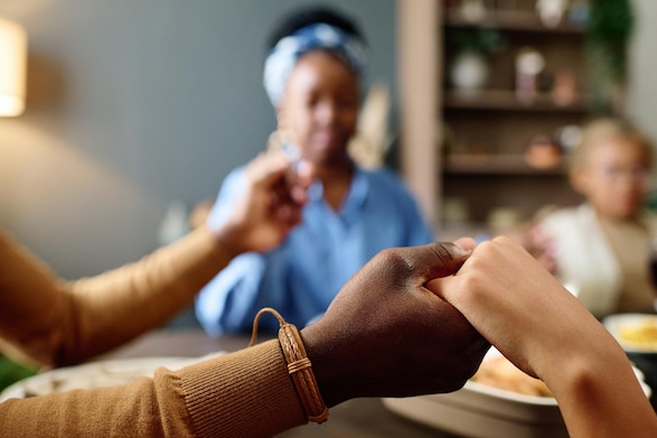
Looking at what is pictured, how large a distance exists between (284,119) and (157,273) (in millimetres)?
852

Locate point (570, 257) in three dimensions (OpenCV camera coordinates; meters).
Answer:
(0.96, 0.15, 2.03)

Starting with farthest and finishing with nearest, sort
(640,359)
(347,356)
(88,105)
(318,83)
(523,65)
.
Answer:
(523,65) → (88,105) → (318,83) → (640,359) → (347,356)

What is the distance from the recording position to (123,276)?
0.92 metres

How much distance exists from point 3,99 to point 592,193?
8.32 ft

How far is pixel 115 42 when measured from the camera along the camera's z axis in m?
2.74

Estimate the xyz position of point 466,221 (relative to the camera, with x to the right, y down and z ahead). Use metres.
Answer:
(0.87, 0.01, 3.25)

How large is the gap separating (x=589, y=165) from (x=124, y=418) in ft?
6.93

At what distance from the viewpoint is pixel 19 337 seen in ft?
2.70

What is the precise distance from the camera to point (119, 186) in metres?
2.77

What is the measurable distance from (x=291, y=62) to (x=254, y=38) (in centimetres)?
148

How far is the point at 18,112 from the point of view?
2.60 meters

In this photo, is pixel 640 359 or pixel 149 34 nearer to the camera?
pixel 640 359

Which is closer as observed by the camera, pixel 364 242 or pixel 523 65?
pixel 364 242

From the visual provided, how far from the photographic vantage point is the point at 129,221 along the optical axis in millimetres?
2778

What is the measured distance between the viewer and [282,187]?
1105mm

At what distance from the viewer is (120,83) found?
2.75 m

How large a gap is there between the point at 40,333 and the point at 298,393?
0.59 m

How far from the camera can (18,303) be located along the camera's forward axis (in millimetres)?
808

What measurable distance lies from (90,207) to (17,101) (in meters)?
0.66

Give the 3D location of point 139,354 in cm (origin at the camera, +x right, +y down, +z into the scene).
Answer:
(-34, 24, 92)

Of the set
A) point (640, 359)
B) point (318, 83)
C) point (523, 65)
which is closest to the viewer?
point (640, 359)

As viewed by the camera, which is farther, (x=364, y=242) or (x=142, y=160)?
(x=142, y=160)
